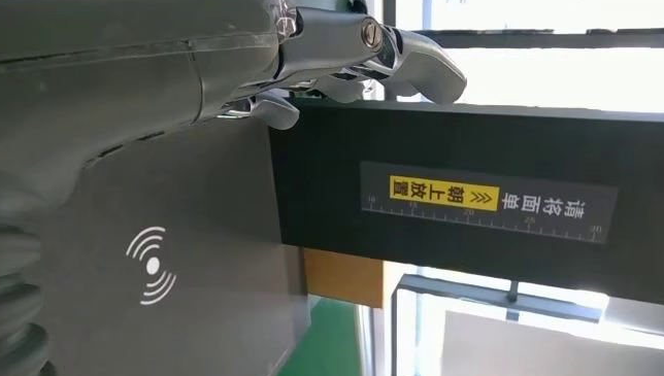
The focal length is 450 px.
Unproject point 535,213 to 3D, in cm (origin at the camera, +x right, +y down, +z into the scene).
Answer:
(14.9, 1.9, 32.0)

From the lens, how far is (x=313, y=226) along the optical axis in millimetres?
421

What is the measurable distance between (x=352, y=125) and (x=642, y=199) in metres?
0.212

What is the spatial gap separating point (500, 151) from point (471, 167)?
0.077 feet

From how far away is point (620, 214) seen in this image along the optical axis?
298mm

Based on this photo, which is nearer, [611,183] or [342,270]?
[611,183]

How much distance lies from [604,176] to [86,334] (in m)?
0.338

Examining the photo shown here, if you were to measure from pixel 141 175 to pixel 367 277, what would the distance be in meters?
0.305

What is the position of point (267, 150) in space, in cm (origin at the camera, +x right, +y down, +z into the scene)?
(-6.0, -3.4, 42.0)

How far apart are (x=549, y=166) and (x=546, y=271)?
0.085m

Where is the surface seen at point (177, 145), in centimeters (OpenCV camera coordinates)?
(-10.6, -2.9, 31.1)

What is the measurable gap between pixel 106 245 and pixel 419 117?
8.81 inches

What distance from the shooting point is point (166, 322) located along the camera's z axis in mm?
313

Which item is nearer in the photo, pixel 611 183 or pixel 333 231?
pixel 611 183

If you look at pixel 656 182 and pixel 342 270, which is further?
pixel 342 270

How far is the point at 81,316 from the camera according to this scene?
0.248 meters

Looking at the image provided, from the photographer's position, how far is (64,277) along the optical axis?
0.773 feet

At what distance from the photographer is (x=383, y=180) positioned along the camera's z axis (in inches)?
14.28

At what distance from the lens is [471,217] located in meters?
0.341

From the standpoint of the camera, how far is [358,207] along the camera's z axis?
385 millimetres

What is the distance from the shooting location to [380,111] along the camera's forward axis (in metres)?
0.340
